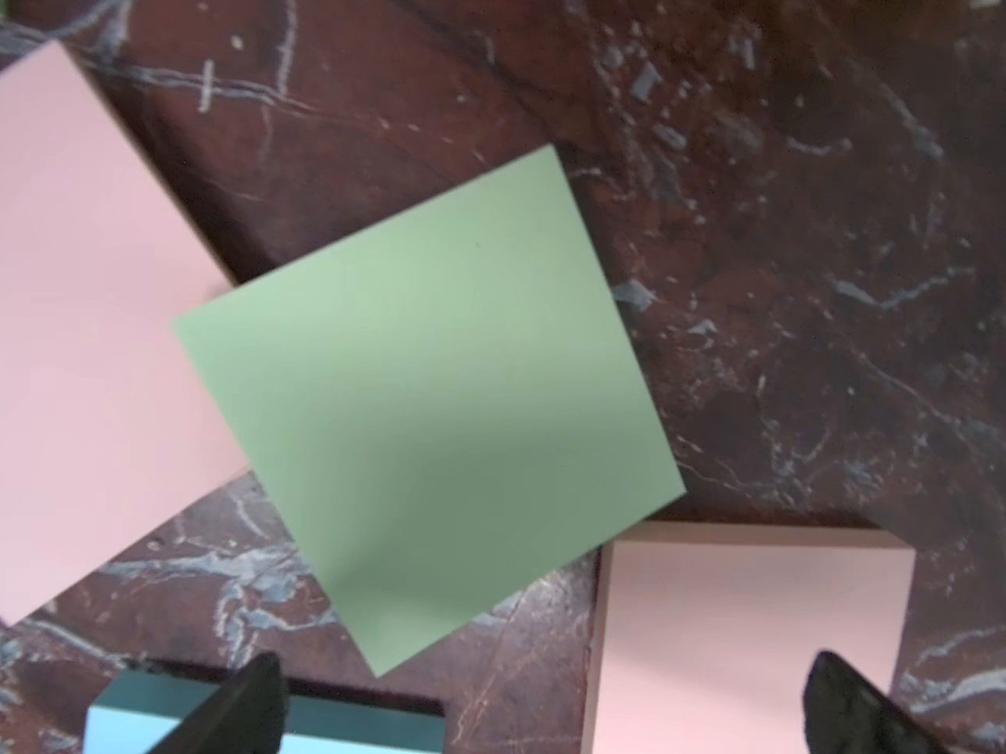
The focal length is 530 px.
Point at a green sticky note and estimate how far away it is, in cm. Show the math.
Position in the image: (432, 403)
Edges: (271, 501), (622, 323)
Size in the image = sqrt((622 - 271)^2 + (501 - 323)^2) = 394 px
Physical size: about 7.8 cm
Depth = focal length * physical size / size in the image = 530 * 7.8 / 394 = 10.5 cm
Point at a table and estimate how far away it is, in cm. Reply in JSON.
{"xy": [945, 242], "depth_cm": 12.9}
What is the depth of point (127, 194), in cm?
9.8
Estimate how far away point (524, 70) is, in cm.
11.2
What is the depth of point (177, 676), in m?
0.13
